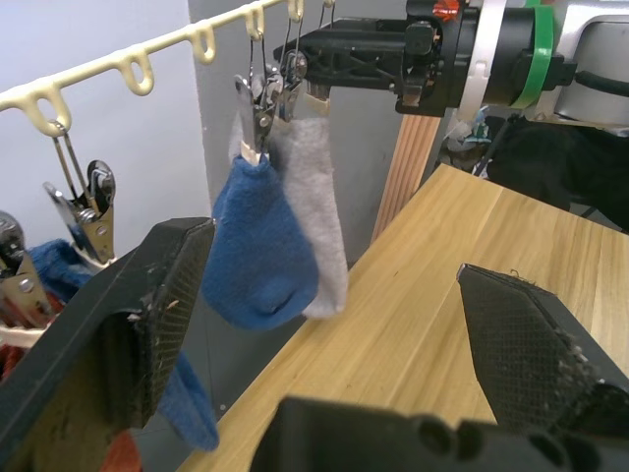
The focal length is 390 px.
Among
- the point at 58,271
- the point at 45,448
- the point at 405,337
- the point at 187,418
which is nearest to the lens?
the point at 45,448

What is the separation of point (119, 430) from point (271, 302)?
0.689 feet

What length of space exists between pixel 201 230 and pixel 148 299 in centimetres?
2.8

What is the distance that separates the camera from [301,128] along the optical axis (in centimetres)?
22.7

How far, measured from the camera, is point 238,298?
269 millimetres

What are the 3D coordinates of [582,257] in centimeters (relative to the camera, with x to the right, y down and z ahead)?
(34.6, 2.8, 49.7)

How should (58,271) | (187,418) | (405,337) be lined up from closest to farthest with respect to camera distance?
1. (58,271)
2. (187,418)
3. (405,337)

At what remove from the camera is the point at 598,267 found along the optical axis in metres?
0.485

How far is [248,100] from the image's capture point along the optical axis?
7.43 inches

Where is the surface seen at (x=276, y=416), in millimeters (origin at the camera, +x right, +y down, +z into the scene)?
(-6, 26, 55)

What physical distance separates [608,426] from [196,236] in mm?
83

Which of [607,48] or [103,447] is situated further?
[607,48]

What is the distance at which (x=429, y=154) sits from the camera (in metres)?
0.544

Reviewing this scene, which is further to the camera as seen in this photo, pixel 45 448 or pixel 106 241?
pixel 106 241

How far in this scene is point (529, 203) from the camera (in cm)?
57.6

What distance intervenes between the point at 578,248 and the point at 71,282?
57.2 centimetres

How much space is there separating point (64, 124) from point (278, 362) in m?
0.272

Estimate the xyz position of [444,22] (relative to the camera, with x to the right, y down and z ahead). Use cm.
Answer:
(6.3, -10.4, 18.7)

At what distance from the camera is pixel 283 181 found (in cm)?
24.6

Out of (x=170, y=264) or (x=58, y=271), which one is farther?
(x=58, y=271)

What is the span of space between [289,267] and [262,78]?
0.129 metres

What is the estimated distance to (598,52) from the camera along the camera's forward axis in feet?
0.567

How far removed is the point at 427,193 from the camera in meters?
0.567
